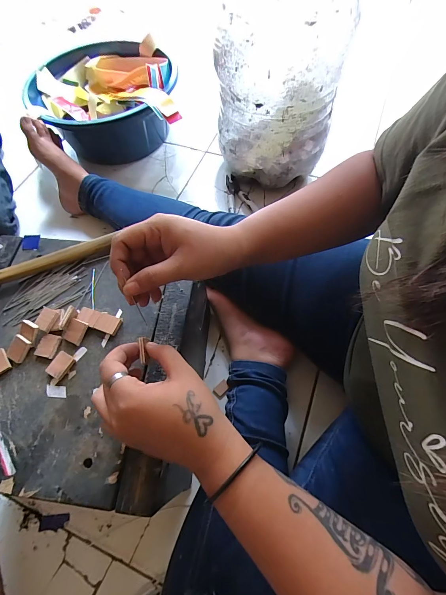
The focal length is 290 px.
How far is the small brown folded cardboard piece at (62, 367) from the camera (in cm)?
30.5
